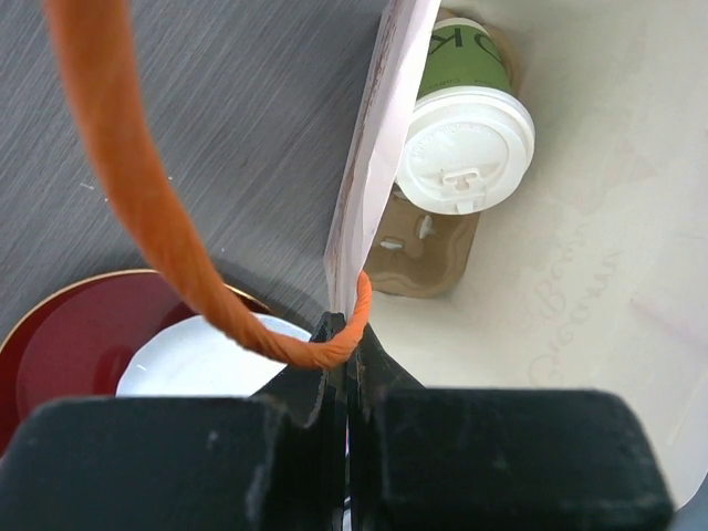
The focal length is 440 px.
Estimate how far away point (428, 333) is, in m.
0.320
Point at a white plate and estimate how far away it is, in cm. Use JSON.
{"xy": [190, 360], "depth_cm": 37.2}
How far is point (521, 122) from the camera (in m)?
0.242
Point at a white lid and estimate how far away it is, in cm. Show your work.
Pixel: (468, 149)
Edge pixels: (451, 214), (485, 88)
Apparent size = √((485 - 451)² + (214 - 88)²) = 131 px
True size ≈ 8.2 cm
Depth = focal length · true size / apparent size = 440 · 8.2 / 131 = 27.5 cm
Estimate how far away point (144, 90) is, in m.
0.338
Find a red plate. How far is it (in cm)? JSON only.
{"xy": [72, 347], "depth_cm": 38.5}
